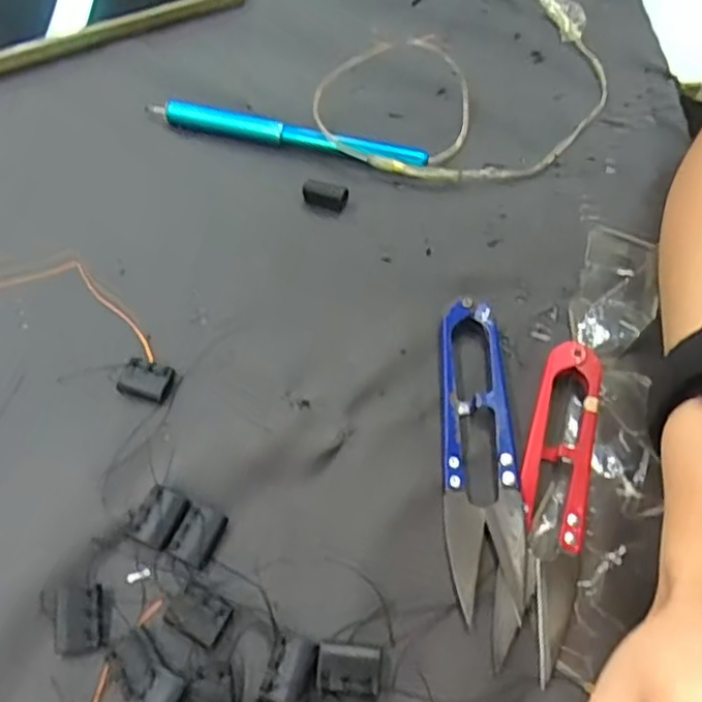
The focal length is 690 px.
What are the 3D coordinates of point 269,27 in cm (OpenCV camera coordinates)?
(-4.7, -18.5, 38.6)

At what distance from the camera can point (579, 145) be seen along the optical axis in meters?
0.319

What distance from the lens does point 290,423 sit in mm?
264

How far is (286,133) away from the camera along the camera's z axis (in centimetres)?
32.9

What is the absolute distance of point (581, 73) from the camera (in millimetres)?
360

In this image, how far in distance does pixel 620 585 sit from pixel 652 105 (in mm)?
240

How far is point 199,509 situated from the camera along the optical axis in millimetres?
247

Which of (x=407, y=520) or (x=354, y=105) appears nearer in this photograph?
(x=407, y=520)

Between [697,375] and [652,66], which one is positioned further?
[652,66]

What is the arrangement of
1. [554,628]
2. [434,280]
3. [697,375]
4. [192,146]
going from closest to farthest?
[697,375], [554,628], [434,280], [192,146]

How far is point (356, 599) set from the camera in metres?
0.235

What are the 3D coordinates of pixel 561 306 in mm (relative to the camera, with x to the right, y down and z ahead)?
(89, -19, 289)

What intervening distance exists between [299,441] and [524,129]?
0.193 metres

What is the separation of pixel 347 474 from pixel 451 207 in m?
0.132

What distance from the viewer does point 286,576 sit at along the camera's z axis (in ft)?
0.787

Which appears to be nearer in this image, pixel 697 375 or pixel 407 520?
pixel 697 375

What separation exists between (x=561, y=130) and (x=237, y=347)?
0.636 feet

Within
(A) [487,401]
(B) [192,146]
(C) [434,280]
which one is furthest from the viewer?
(B) [192,146]

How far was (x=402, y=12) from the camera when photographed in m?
0.384

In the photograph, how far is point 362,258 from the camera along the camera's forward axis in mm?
297

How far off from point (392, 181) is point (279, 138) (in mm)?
60

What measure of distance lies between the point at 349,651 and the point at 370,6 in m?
0.338

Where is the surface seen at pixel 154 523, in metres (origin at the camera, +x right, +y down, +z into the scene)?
(-0.068, 0.060, 0.243)
